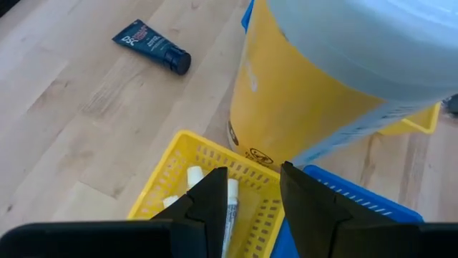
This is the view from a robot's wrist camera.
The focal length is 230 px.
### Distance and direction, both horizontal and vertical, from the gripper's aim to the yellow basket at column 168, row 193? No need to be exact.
left 0.07 m, down 0.08 m

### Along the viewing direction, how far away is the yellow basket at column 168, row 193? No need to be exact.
0.23 m

